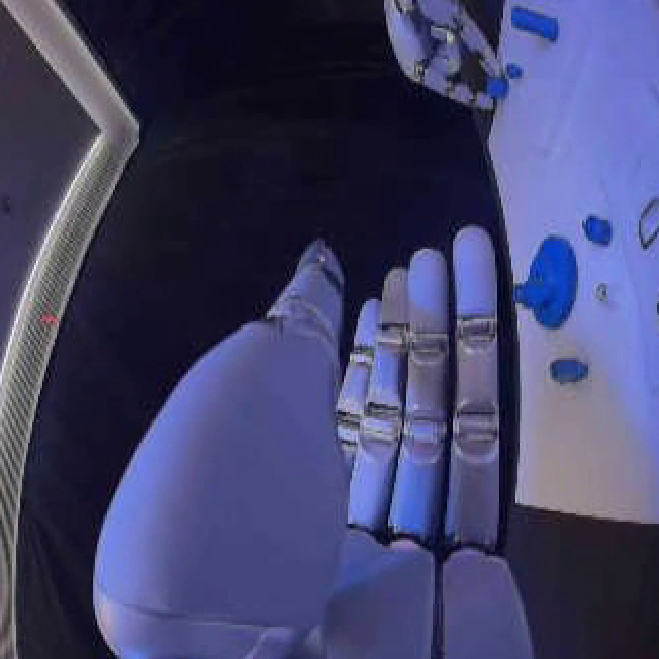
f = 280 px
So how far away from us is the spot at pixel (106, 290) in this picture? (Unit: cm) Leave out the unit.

87.1

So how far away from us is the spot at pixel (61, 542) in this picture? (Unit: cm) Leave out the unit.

52.0

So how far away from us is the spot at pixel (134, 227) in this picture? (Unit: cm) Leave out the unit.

97.0

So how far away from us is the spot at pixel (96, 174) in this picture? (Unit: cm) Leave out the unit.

110.0

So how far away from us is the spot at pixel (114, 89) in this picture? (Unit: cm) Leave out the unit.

115.5

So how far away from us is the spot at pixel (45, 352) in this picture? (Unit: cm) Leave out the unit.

81.0

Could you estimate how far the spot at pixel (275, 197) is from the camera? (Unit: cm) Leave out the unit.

82.6

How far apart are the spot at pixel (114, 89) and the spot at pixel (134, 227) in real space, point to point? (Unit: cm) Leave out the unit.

100.8

